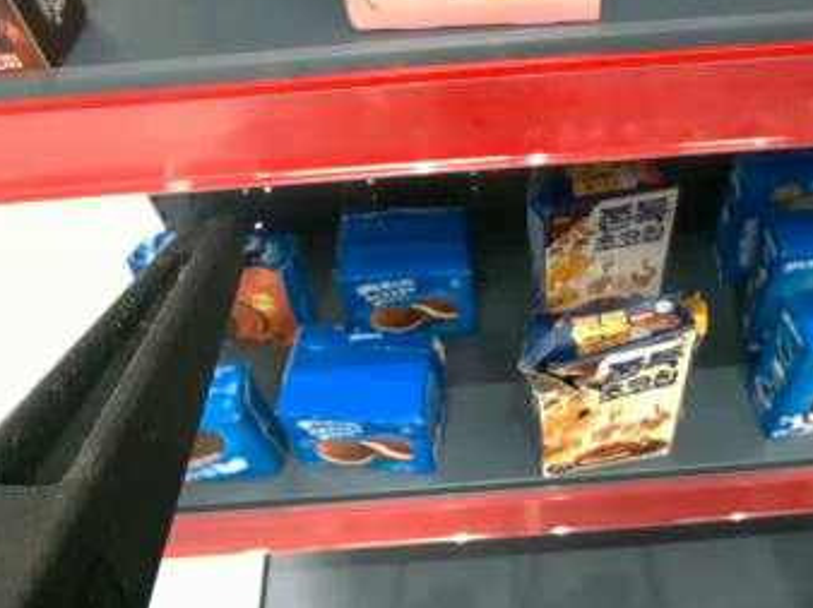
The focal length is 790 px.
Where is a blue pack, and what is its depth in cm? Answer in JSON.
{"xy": [359, 402], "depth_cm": 55.3}
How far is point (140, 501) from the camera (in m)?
0.090
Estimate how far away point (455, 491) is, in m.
0.598
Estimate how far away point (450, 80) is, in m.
0.281
